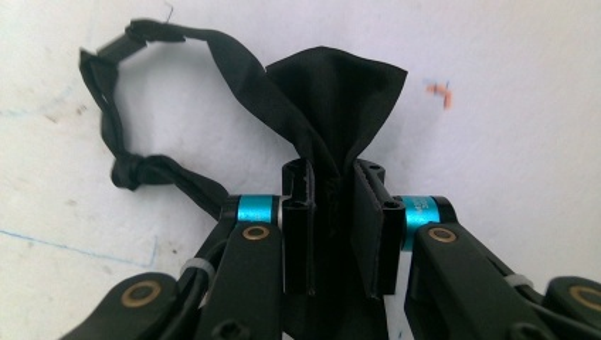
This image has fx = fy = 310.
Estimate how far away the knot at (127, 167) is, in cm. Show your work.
Physical size ≈ 1.4 cm
Edges: (124, 187), (129, 155)
Size in the image = √((129 − 124)² + (187 − 155)²) = 32 px
Distance = focal length × physical size / size in the image = 310 × 1.4 / 32 = 13.6 cm
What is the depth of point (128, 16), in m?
0.136
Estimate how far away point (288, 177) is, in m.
0.091
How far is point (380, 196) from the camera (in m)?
0.078
